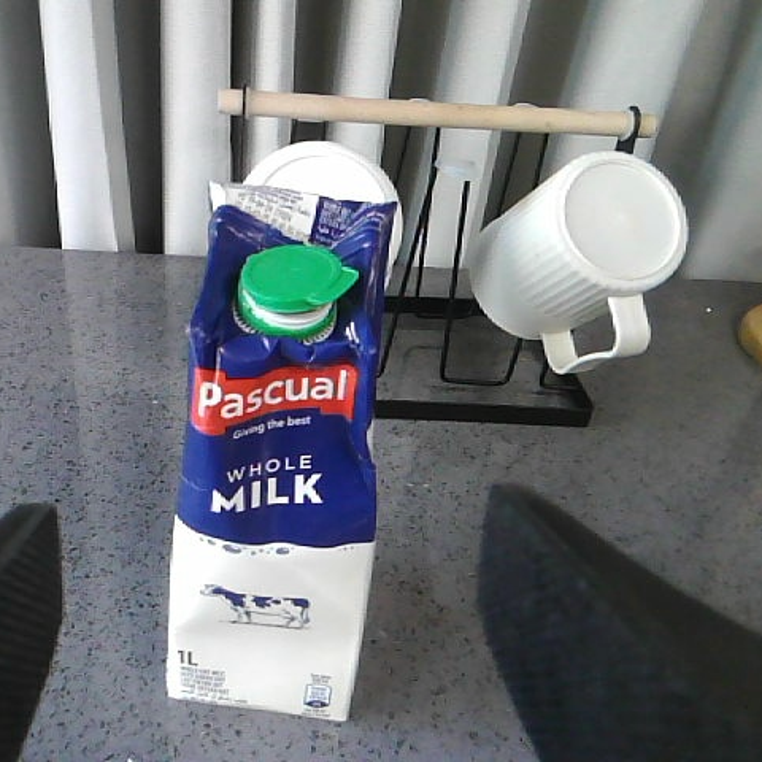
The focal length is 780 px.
- the cup grip opening: 11 centimetres
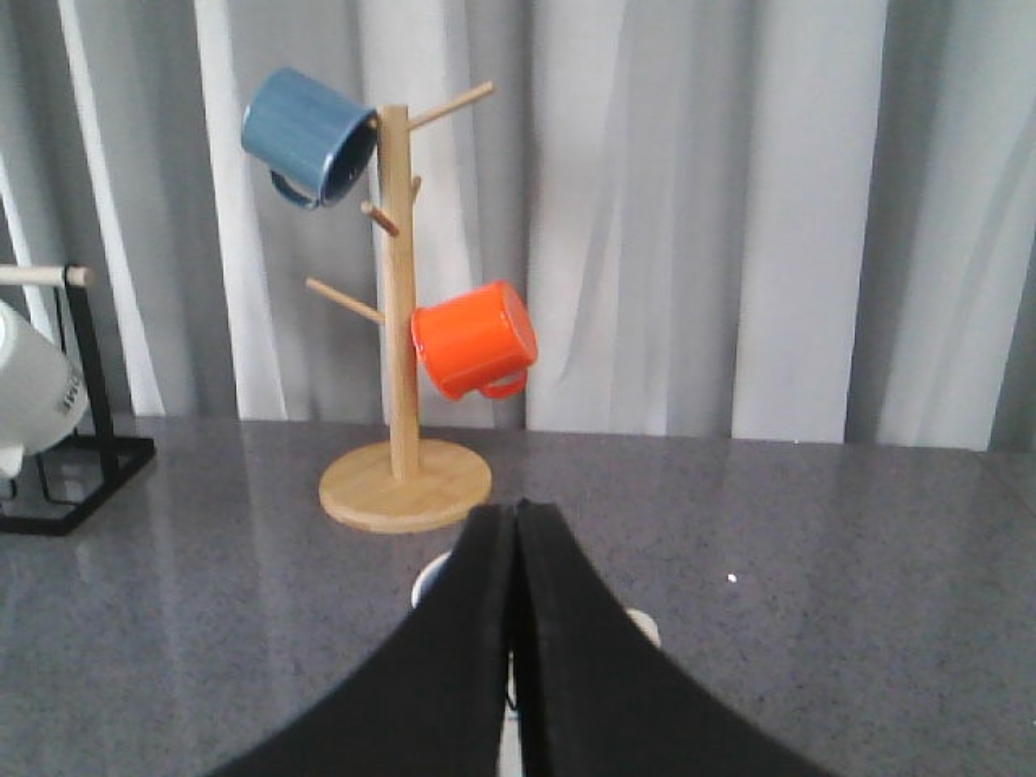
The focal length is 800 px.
- the orange mug at (x=476, y=339) grip opening: 8 centimetres
